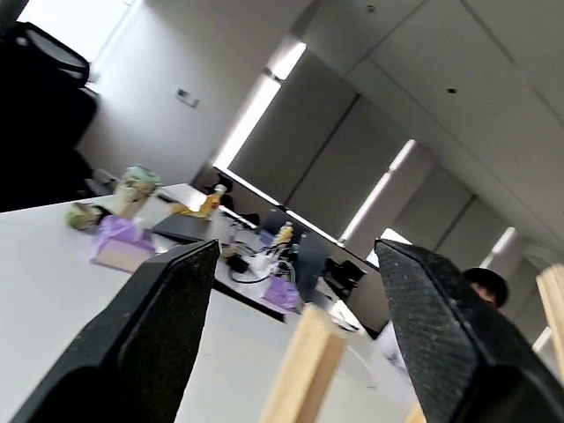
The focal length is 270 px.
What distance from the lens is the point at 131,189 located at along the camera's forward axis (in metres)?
0.717

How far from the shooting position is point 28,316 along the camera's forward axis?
0.320 meters

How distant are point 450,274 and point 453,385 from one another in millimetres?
24

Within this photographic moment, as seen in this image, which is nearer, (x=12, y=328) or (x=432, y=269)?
(x=432, y=269)

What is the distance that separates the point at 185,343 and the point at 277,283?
812 mm

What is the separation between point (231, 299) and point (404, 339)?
0.677 meters

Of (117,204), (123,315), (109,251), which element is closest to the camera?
(123,315)

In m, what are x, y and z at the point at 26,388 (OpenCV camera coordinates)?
(-0.255, 0.153, 0.252)

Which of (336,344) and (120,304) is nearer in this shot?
(120,304)

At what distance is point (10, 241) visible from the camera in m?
0.412

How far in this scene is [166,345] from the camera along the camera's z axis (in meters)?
0.064

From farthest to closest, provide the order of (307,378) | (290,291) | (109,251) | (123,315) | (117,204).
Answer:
(290,291), (117,204), (109,251), (307,378), (123,315)

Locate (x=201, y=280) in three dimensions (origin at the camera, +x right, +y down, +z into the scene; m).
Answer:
(-0.029, 0.017, 0.085)

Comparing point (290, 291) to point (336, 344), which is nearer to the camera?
point (336, 344)

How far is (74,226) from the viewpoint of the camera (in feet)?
1.838

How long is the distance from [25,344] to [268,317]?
0.521 metres

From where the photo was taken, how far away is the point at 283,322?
775mm

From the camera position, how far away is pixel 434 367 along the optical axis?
0.205 feet

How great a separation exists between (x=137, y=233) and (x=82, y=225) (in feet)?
0.412

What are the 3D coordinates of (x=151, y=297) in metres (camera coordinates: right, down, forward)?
(-0.032, 0.016, 0.061)

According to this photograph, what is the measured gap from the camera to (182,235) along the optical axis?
83.5 centimetres

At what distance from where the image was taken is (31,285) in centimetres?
36.4
